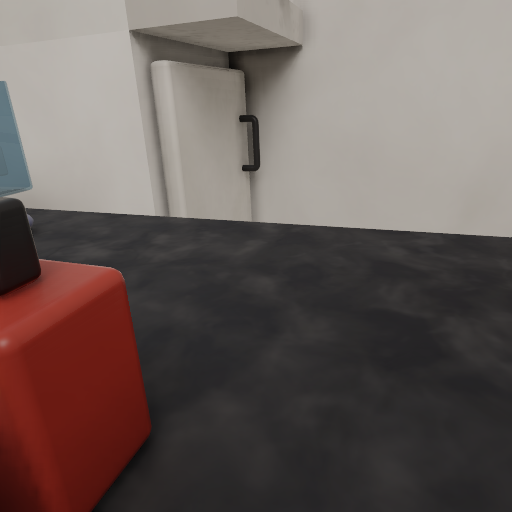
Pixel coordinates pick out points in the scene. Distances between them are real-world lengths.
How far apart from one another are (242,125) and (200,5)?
482 millimetres

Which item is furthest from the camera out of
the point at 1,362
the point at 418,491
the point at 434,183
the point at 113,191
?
the point at 434,183

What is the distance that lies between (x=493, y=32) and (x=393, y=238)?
0.878 meters

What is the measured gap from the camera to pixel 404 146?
3.507 feet

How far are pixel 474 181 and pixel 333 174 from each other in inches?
14.58

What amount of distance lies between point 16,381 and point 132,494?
61mm

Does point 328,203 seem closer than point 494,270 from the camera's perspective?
No

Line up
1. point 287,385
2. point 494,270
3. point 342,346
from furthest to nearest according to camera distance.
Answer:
point 494,270, point 342,346, point 287,385

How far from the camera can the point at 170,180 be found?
871 mm

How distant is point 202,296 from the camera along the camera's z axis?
257 millimetres

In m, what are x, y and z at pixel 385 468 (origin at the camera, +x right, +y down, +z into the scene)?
(0.043, 0.071, 0.133)

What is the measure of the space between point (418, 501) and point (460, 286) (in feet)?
0.540

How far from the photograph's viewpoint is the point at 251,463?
13.7cm

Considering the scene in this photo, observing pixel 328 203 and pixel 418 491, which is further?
pixel 328 203

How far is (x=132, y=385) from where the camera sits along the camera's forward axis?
0.438ft

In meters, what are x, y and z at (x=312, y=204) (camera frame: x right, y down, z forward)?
(0.174, -0.158, 1.215)

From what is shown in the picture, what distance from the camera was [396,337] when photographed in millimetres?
204

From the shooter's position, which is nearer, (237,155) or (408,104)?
(408,104)

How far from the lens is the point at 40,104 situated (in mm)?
869

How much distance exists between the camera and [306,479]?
0.130 metres

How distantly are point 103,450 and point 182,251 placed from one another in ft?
0.736

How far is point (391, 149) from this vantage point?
1083 millimetres

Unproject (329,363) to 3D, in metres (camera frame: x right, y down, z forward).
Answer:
(0.035, 0.051, 0.186)
